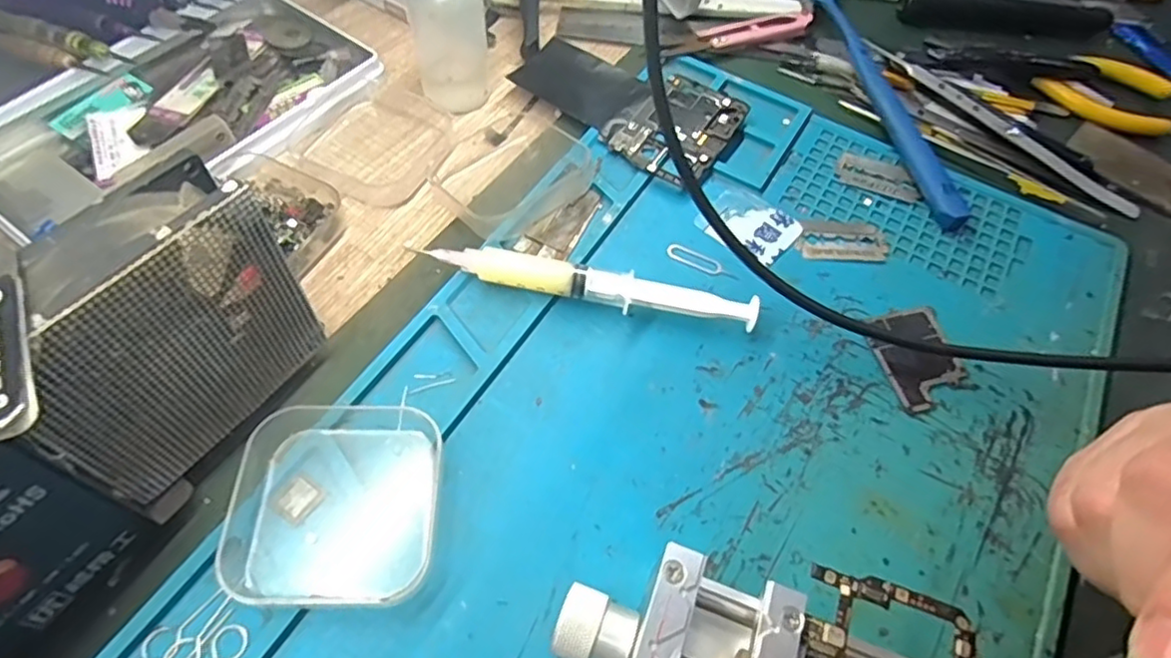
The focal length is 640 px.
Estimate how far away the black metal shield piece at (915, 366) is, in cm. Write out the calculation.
Opposite edges: (877, 316), (929, 410)
Actual span ≈ 4.4 cm
Apparent span = √((929 − 877)² + (410 − 316)²) = 107 px
Distance from the camera = focal length × actual span / apparent span = 640 × 4.4 / 107 = 26.3 cm
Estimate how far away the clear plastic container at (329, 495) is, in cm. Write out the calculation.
Opposite edges: (226, 513), (436, 513)
Actual span ≈ 6.9 cm
Apparent span = 436 − 226 = 210 px
Distance from the camera = focal length × actual span / apparent span = 640 × 6.9 / 210 = 21.0 cm
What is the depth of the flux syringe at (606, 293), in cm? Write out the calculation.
Opposite edges: (413, 250), (760, 316)
Actual span ≈ 14.4 cm
Apparent span = √((760 − 413)² + (316 − 250)²) = 353 px
Distance from the camera = focal length × actual span / apparent span = 640 × 14.4 / 353 = 26.1 cm
